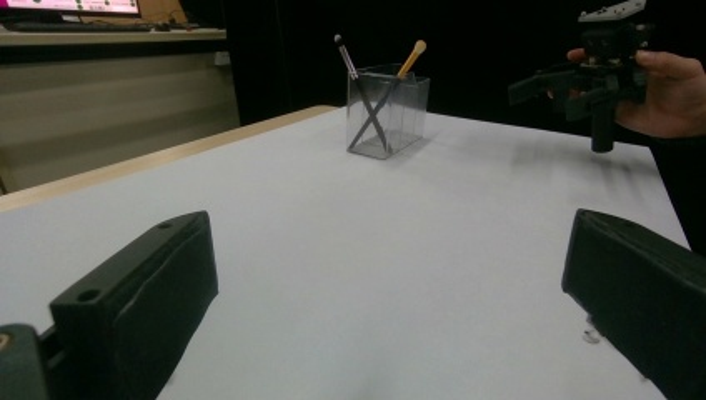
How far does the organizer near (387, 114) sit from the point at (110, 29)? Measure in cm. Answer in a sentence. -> The segment joining the point at (110, 29) and the organizer near (387, 114) has a length of 149.8 centimetres.
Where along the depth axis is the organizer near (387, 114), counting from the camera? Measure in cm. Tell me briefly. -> The organizer near (387, 114) is at a depth of 43.1 centimetres.
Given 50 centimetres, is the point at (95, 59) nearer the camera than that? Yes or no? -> no
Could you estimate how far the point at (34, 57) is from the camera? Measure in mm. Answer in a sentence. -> From where the picture was taken, the point at (34, 57) is about 859 millimetres away.
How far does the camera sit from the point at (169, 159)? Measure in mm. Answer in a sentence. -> Looking through the camera, the point at (169, 159) is about 482 millimetres away.
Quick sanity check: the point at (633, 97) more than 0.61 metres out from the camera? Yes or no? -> no
